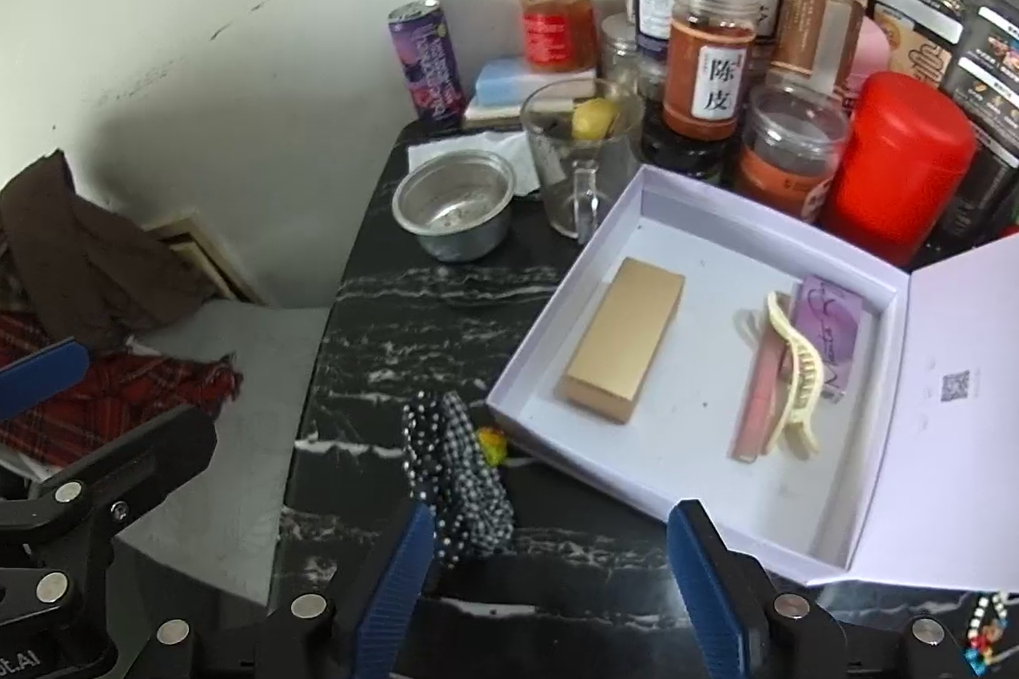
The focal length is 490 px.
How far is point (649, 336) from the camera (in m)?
0.299
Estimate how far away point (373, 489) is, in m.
0.313
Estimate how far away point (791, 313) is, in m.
0.334
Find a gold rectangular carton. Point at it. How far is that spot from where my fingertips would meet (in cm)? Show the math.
Where the fingertips would meet: pixel (555, 512), depth ~ 12.9 cm
Gold rectangular carton: pixel (623, 336), depth ~ 30.1 cm
Forward = object depth - fingertip depth = 30.1 - 12.9 = 17.2 cm
Right of the fingertips ~ 4.3 cm
Down from the fingertips ~ -6.1 cm
Distance = sqrt(forward**2 + right**2 + down**2) = sqrt(17.2**2 + 4.3**2 + (-6.1)**2) = 18.7 cm
